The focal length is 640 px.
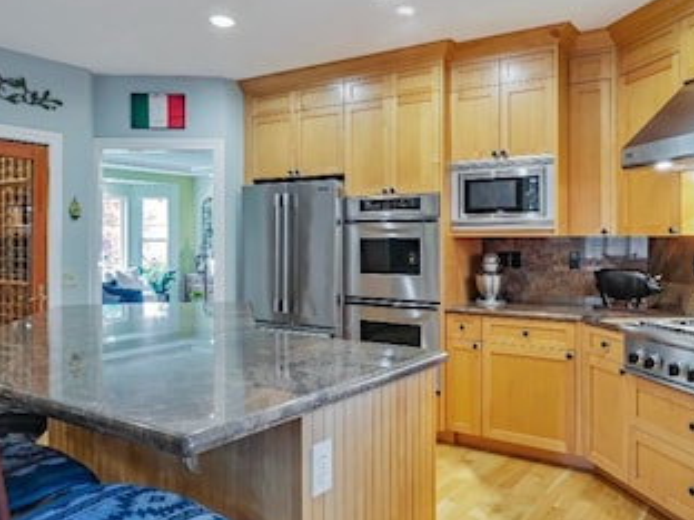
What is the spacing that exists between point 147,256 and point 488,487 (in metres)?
8.66

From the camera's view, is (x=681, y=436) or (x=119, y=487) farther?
(x=681, y=436)

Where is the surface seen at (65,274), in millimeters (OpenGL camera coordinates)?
(-1990, -95, -4534)

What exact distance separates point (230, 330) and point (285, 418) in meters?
1.29

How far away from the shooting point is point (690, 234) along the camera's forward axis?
325 cm

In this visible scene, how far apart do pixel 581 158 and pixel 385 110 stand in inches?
51.5

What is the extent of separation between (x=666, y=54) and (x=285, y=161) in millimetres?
2618

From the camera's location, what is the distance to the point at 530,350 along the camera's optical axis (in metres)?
3.74

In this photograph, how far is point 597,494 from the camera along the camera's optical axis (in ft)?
11.0

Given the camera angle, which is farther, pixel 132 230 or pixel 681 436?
pixel 132 230

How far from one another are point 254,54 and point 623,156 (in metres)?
2.43

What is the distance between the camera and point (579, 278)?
408 cm

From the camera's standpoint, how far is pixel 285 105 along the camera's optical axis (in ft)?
15.6

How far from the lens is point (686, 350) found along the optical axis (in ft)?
8.77

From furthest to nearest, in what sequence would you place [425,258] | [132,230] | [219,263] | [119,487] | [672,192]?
[132,230]
[219,263]
[425,258]
[672,192]
[119,487]

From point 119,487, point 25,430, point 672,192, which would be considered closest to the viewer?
point 119,487

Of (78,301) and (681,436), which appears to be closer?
(681,436)

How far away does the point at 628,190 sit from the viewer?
357 cm

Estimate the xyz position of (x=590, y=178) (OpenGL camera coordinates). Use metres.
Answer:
(1.44, 0.48, -3.75)

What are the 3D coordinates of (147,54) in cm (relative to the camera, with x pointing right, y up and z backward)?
(-134, 138, -423)

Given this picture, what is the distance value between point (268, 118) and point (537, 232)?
2.22 m

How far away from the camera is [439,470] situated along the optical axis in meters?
3.71

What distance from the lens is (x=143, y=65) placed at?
14.7 feet
